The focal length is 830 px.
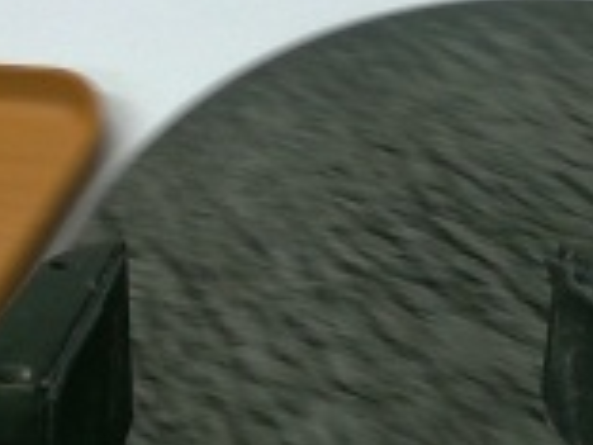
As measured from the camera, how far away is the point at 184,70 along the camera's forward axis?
297 millimetres

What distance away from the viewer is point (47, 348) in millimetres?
76

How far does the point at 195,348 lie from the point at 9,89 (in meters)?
0.148

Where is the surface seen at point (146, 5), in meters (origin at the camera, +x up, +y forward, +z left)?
(0.087, 0.332, 0.060)

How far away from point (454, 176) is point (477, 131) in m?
0.016

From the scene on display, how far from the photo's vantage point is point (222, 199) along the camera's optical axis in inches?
8.97

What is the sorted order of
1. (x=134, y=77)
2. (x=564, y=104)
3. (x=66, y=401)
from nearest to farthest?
(x=66, y=401)
(x=564, y=104)
(x=134, y=77)

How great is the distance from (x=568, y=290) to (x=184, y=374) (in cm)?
12.3

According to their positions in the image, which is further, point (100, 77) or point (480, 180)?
point (100, 77)

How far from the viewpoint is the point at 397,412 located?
18.5 centimetres

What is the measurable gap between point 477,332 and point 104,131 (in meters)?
0.142

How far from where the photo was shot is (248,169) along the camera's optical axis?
9.16 inches

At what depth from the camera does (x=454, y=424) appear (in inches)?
7.13

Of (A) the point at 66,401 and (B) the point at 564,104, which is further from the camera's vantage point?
(B) the point at 564,104

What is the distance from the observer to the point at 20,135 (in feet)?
0.939

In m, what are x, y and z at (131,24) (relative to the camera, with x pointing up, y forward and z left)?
(0.077, 0.325, 0.065)

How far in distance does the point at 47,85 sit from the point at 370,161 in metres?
0.129

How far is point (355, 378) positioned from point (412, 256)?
3.6cm

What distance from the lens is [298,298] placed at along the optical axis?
0.208 m

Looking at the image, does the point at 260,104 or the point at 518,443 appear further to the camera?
the point at 260,104

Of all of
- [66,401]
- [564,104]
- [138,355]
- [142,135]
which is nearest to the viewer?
[66,401]

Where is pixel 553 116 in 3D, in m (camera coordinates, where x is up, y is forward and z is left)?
(0.028, 0.226, -0.069)

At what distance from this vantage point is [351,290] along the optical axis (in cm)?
20.7
